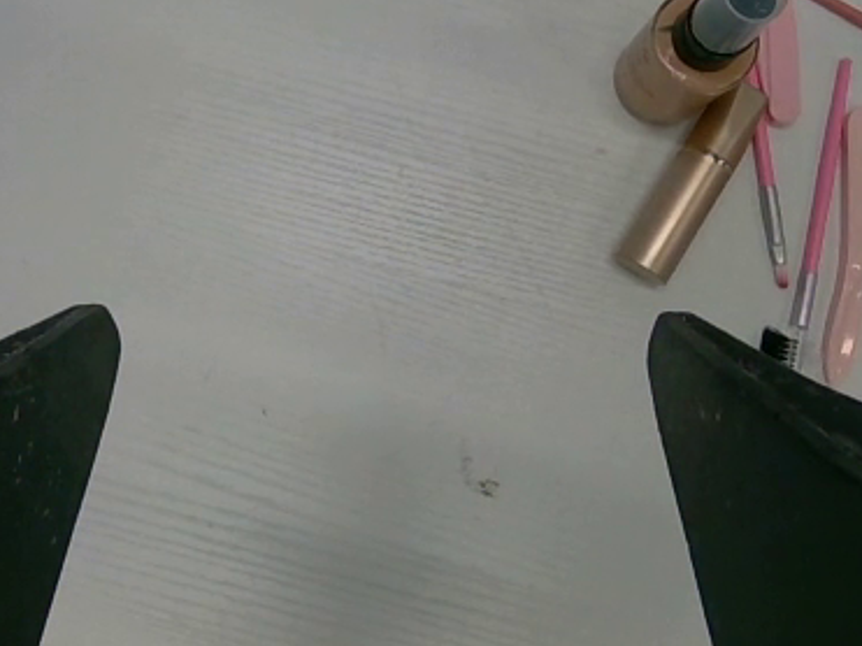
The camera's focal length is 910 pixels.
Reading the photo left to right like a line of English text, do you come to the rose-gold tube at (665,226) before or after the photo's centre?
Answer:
after
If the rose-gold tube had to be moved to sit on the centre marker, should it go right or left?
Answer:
left
